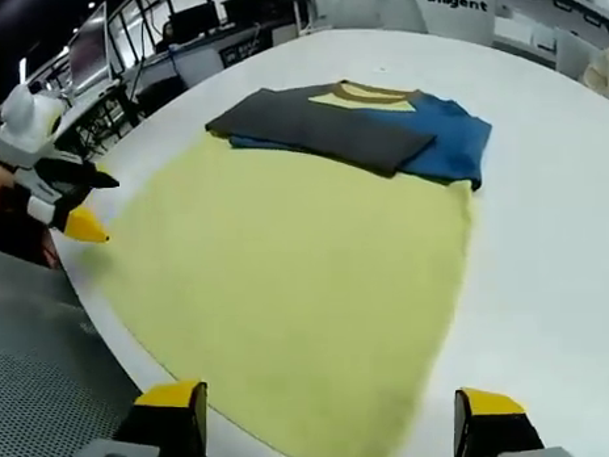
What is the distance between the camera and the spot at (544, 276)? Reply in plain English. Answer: About 14.7 centimetres.
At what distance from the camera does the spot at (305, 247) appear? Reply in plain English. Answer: I'd say 20.4 centimetres.
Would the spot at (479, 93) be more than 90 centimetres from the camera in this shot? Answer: no
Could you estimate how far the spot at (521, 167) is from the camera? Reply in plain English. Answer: Close to 22.7 centimetres.
